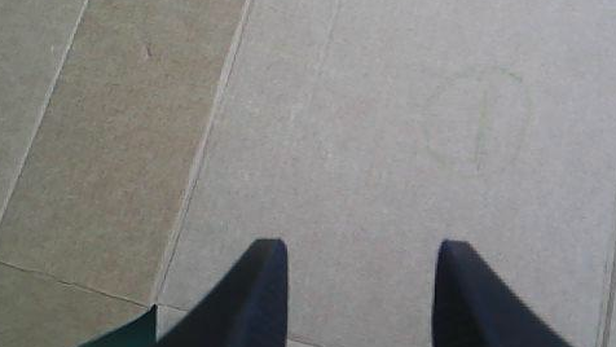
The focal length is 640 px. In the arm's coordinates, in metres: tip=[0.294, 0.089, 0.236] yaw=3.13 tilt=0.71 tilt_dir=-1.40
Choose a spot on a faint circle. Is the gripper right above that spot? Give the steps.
Faint circle: at (478, 121)
Spot straight below the gripper: (411, 317)
Gap right in the image ≈ 0.032 m
Gap up in the image ≈ 0.086 m
Image right, in the arm's axes = (cos(yaw), sin(yaw)) = (cos(3.13), sin(3.13)) = (-1.000, 0.012)
Image up, in the arm's axes = (-sin(yaw), cos(yaw)) = (-0.012, -1.000)
Move = gap right * image right + gap up * image up = 0.032 * (-1.000, 0.012) + 0.086 * (-0.012, -1.000) = (-0.033, -0.086) m
New position = tip + move = (0.294, 0.089) + (-0.033, -0.086) = (0.261, 0.003) m
Length of the move = sqrt((-0.033)^2 + (-0.086)^2) = 0.092 m
Lined up (within 0.02 m)? 0.092 >= 0.02, so no
